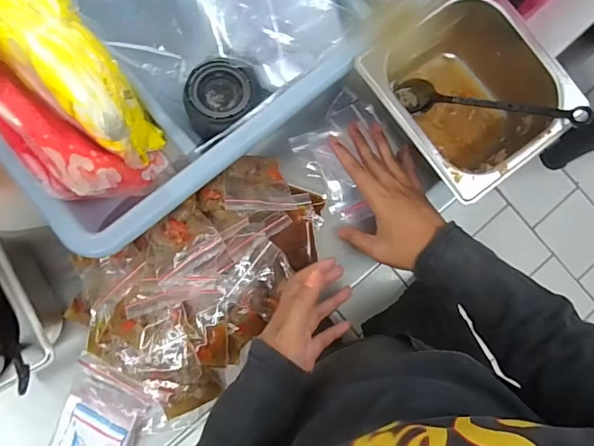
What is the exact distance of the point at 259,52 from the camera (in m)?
0.468

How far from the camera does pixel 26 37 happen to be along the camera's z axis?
37.4 centimetres

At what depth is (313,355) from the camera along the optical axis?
16.68 inches

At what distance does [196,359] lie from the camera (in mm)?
471

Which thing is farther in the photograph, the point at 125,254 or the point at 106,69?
the point at 125,254

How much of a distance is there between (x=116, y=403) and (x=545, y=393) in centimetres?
39.8

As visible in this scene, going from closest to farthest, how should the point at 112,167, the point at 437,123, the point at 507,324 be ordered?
the point at 507,324, the point at 112,167, the point at 437,123

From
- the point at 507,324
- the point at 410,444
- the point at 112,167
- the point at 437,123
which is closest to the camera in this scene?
the point at 410,444

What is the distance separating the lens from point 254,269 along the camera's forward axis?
1.539ft

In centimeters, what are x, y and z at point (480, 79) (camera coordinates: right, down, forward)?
(21.3, -16.7, 50.5)

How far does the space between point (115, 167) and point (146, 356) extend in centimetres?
18.8

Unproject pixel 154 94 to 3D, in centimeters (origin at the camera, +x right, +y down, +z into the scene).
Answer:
(-14.1, -12.9, 46.7)

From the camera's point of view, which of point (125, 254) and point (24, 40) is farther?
point (125, 254)

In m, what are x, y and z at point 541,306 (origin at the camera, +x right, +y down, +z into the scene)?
(0.207, 0.070, 0.368)

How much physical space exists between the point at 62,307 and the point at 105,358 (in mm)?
74

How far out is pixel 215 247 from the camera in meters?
0.435

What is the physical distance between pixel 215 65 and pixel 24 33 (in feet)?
0.518

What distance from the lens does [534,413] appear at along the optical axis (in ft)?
1.149

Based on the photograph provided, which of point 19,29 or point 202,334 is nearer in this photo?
point 19,29

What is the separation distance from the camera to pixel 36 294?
0.478 meters

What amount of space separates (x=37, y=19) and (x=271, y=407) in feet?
1.165

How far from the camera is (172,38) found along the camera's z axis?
0.500 m

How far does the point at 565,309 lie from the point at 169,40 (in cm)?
47.4
